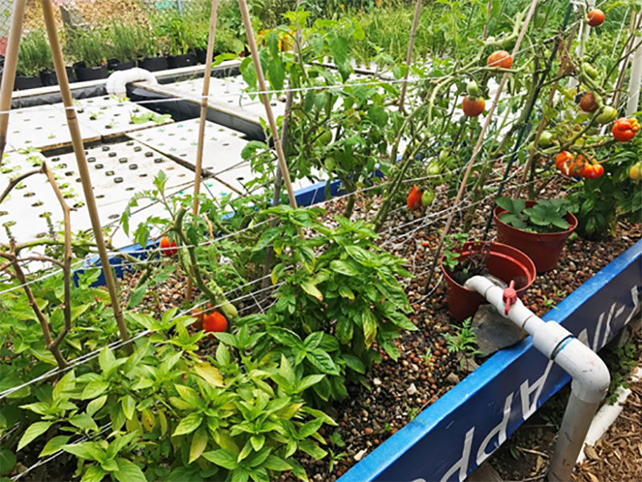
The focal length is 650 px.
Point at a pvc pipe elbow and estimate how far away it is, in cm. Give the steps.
Location: (584, 371)
Edges: (567, 343), (601, 399)
Size in pixels = √((601 - 567)² + (399 - 343)²) = 66 px
Actual size ≈ 10.6 cm
Distance = focal length · actual size / size in pixels = 650 · 10.6 / 66 = 104.4 cm
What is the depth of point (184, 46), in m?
3.92
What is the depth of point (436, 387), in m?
1.14
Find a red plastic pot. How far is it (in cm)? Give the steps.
Location: (496, 267)
Edges: (446, 299), (526, 256)
Size in pixels = √((526 - 446)² + (299 - 256)²) = 91 px
Actual size ≈ 17.9 cm
Distance = focal length · actual size / size in pixels = 650 · 17.9 / 91 = 127.9 cm
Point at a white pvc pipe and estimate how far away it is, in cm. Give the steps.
Location: (126, 78)
Edges: (105, 87), (152, 74)
Size in pixels = √((152 - 105)² + (87 - 74)²) = 49 px
Actual size ≈ 22.8 cm
Distance = focal length · actual size / size in pixels = 650 · 22.8 / 49 = 302.4 cm
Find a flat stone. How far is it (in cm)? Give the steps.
Location: (494, 330)
Edges: (474, 317), (514, 343)
Size in pixels = √((514 - 474)² + (343 - 317)²) = 48 px
Actual size ≈ 8.7 cm
Distance = focal length · actual size / size in pixels = 650 · 8.7 / 48 = 117.8 cm
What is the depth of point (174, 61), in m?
3.89
